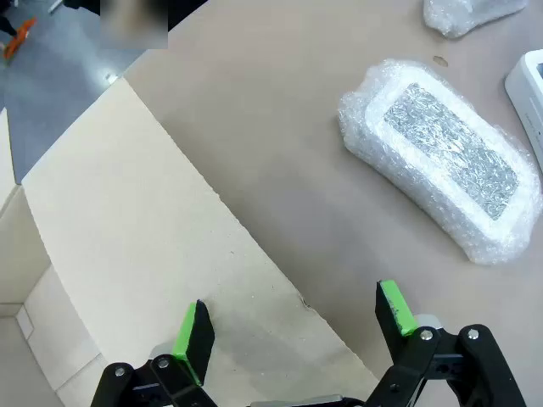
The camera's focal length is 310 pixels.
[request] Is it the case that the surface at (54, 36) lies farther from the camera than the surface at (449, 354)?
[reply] Yes.
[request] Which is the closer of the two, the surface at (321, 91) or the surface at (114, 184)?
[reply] surface at (114, 184)
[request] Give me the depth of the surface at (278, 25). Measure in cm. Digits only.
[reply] 24.3
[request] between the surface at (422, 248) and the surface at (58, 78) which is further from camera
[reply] surface at (58, 78)
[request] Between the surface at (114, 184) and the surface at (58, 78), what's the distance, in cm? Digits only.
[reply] 176.1
